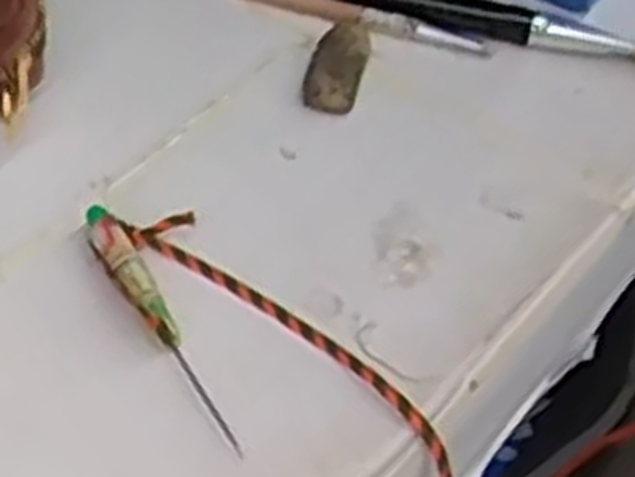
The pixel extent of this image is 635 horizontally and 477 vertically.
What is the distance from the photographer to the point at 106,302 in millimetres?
445

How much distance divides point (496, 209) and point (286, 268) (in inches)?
3.61

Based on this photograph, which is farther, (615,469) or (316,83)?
(615,469)

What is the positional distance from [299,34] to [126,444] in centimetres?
23.3

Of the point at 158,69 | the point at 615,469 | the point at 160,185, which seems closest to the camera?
the point at 160,185

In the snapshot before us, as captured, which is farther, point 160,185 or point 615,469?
point 615,469

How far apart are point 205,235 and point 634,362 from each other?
0.491 m

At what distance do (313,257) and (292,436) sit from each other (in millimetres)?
86

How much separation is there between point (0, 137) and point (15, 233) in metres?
0.046

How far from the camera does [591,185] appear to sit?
0.518 m

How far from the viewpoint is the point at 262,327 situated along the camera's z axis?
451 millimetres

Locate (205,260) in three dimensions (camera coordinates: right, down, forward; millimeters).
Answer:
(-42, 8, 469)

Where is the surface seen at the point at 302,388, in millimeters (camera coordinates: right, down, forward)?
(-5, 51, 433)

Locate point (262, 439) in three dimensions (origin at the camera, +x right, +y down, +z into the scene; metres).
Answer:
(-0.018, 0.065, 0.415)

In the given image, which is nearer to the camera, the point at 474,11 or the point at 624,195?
the point at 624,195

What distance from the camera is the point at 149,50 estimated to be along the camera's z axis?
1.800 feet

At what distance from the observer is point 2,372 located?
1.401ft

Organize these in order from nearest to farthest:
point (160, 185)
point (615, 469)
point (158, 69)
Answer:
point (160, 185)
point (158, 69)
point (615, 469)

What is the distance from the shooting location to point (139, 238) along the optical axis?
1.536ft

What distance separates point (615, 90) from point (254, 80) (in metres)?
0.158

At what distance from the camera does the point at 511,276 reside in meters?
0.492

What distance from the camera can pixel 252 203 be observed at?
0.493 m

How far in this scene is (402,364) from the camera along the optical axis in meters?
0.446
